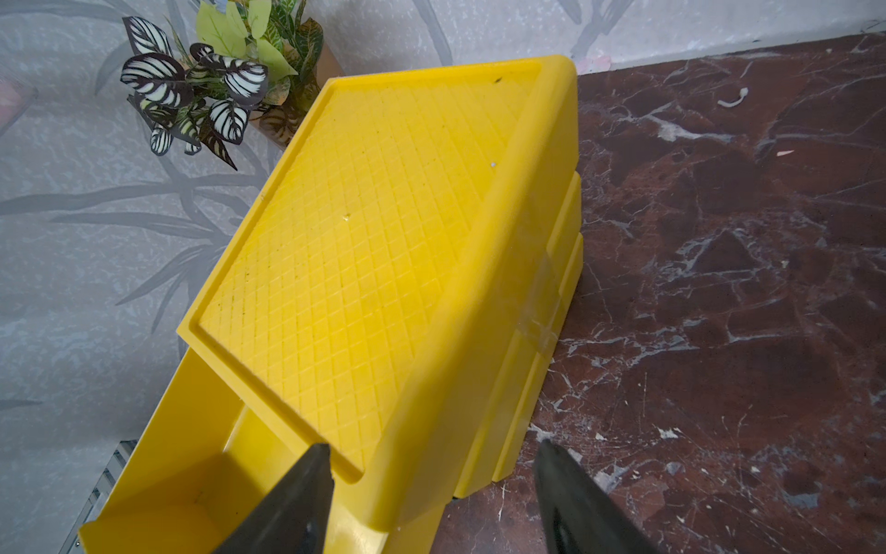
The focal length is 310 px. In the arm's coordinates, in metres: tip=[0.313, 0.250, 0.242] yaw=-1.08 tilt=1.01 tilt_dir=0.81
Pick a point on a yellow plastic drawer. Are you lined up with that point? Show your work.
Yellow plastic drawer: at (374, 322)
Spot straight below the gripper: (547, 452)
Offset right in the image ~ -0.036 m
Offset up in the image ~ 0.049 m
Image right, in the arm's axes = (cos(yaw), sin(yaw)) = (cos(-1.08), sin(-1.08)) = (0.471, -0.882)
Image up, in the arm's axes = (-sin(yaw), cos(yaw)) = (0.882, 0.471)
Move = offset right * image right + offset up * image up = -0.036 * (0.471, -0.882) + 0.049 * (0.882, 0.471) = (0.026, 0.055) m
Target = tip + move = (0.313, 0.250) + (0.026, 0.055) = (0.339, 0.305) m
Length of the move = sqrt(0.026**2 + 0.055**2) = 0.061 m
Lined up (within 0.02 m)? 0.061 >= 0.02, so no
